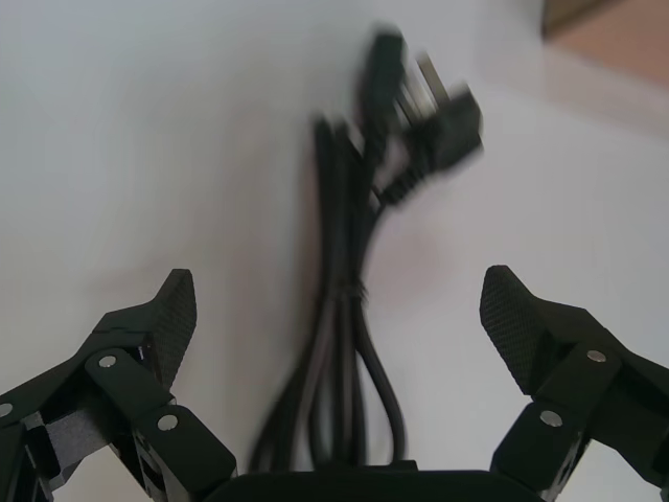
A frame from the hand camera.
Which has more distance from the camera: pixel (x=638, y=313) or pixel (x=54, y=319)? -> pixel (x=638, y=313)
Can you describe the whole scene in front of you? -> My two black gripper fingers are open on either side of the view, above a plain white surface. Between them is a blurry bundle of black power cord, with its plug and metal prongs near the top. Part of a brownish, cardboard-coloured object shows in the top right corner.
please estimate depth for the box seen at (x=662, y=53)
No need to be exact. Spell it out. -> nine inches
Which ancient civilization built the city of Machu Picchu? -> The Inca built Machu Picchu.
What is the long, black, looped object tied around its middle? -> It is a power cord with a plug.
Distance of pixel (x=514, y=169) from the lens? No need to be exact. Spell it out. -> nine inches
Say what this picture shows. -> A bundled black power cord lies on a white surface, with my open black gripper in the foreground.
